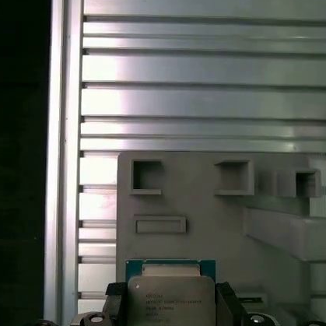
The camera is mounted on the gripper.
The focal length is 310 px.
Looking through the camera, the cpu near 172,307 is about 14.5 centimeters away.
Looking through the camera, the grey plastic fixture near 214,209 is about 34.6 centimeters away.
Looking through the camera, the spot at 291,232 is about 22.2 centimeters away.
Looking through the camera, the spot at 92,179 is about 34.8 centimeters away.
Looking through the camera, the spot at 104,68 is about 35.9 centimeters away.
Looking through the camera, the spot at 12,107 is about 117.3 centimeters away.
